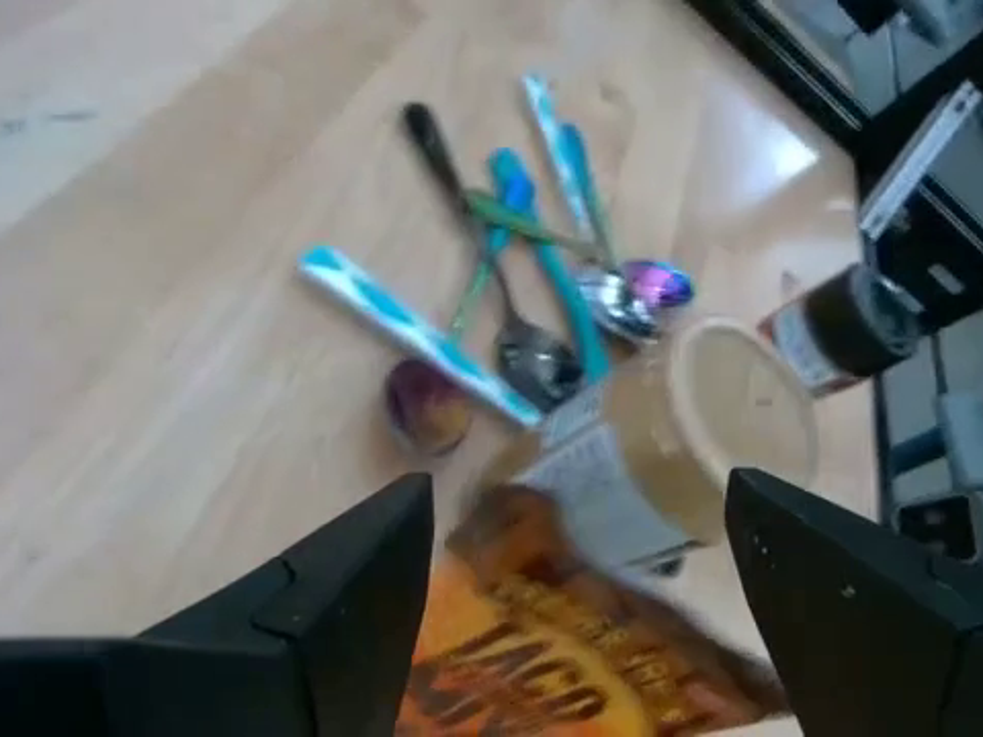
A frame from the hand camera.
1. How far apart are the fingertips and the metal spoon at pixel (539, 367)? Use m. Number only.
0.169
2. How far apart are the fingertips and the tan-lidded cylindrical seasoning jar at pixel (699, 410)? Use m. Number only.
0.062
